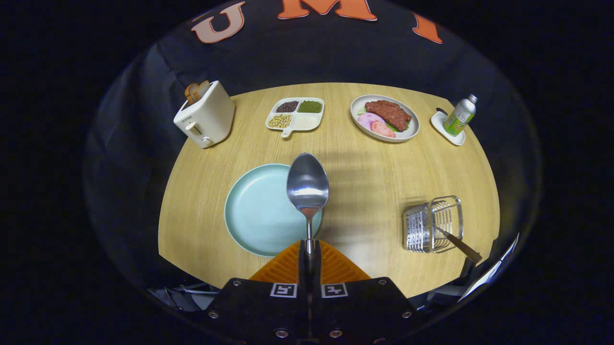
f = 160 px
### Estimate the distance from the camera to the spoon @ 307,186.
approximately 6.3 inches

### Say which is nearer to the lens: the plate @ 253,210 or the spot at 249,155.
the plate @ 253,210

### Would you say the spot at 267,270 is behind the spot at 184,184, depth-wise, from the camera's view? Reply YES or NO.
NO

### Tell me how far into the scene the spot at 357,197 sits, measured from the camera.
approximately 12.4 inches

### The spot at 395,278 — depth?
approximately 8.9 inches

